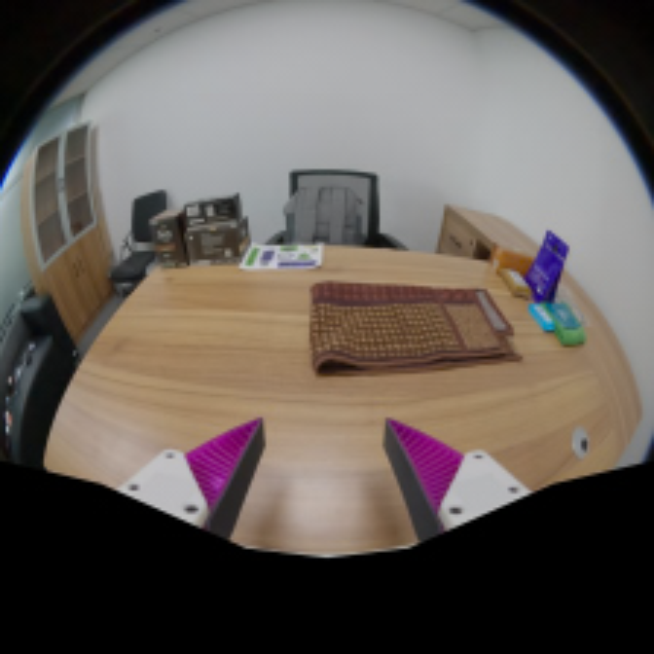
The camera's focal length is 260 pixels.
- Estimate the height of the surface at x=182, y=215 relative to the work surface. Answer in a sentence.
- Its height is 5.3 inches.
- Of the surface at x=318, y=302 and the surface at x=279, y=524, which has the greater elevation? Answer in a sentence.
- The surface at x=318, y=302 is higher.
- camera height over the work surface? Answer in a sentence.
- The camera is at 10.9 inches.
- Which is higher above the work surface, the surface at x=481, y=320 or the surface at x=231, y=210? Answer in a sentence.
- It's the surface at x=231, y=210.
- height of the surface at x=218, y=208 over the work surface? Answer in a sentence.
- It's 5.6 inches up.
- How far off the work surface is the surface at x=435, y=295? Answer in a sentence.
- Its height is 0.8 inches.
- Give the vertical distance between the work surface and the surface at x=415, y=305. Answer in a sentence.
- Its height is 0.7 inches.
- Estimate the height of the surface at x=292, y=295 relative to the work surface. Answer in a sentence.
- Its height is 0.0 inches.
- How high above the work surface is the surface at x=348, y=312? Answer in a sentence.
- It's 0.7 inches up.
